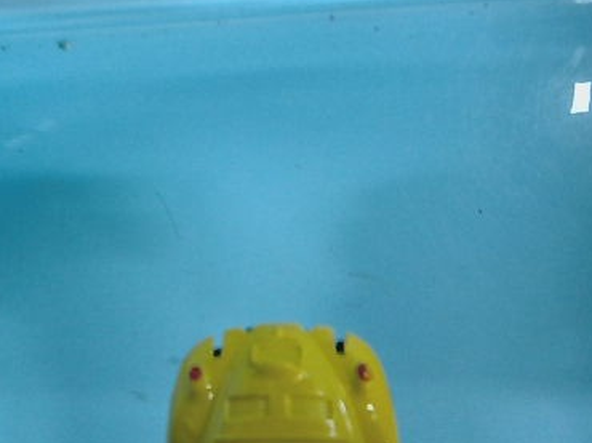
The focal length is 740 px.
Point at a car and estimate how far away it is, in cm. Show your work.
Pixel: (285, 424)
Endpoints: (170, 425), (397, 425)
Apparent size = 397 - 170 = 227 px
Actual size ≈ 4.2 cm
Distance from the camera = focal length * actual size / apparent size = 740 * 4.2 / 227 = 13.7 cm
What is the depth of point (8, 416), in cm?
24.1
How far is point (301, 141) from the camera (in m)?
0.219
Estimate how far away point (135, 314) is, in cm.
23.2
